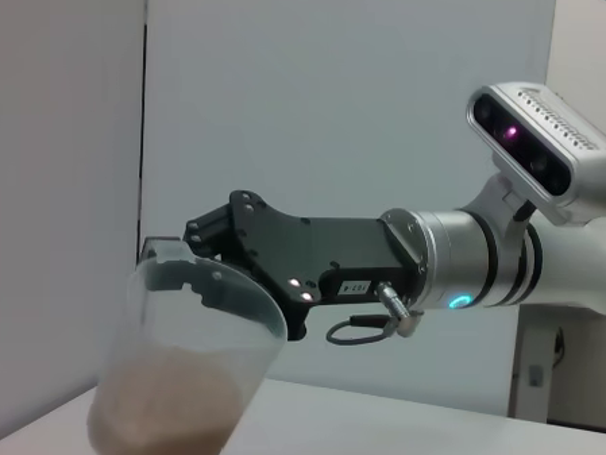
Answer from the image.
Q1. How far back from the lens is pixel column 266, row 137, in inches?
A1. 33.3 inches.

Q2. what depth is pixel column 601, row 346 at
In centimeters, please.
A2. 234.1 centimeters.

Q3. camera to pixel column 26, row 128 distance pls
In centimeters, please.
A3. 68.2 centimeters.

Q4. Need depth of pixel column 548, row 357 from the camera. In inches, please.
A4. 70.7 inches.

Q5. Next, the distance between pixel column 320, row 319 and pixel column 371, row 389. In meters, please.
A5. 0.091 meters.

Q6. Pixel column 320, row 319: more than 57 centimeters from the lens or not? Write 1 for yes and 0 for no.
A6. 1

